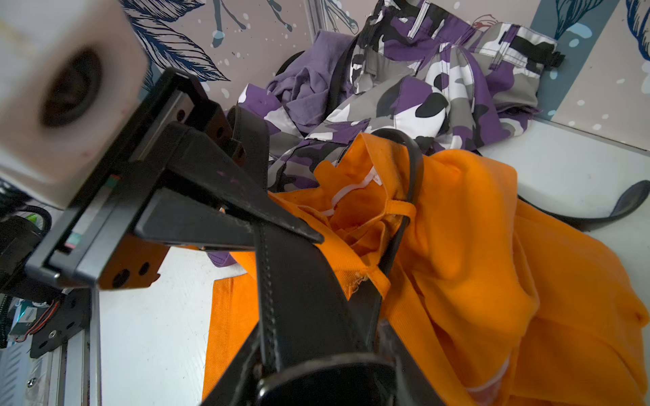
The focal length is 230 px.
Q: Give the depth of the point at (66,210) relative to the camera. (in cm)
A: 9 cm.
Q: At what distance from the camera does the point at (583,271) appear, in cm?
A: 18 cm.
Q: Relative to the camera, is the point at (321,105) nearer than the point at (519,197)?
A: No.
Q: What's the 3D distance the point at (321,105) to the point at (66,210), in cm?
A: 40 cm.
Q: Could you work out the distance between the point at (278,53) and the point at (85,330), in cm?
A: 74 cm.
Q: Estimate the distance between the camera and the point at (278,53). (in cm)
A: 71 cm.
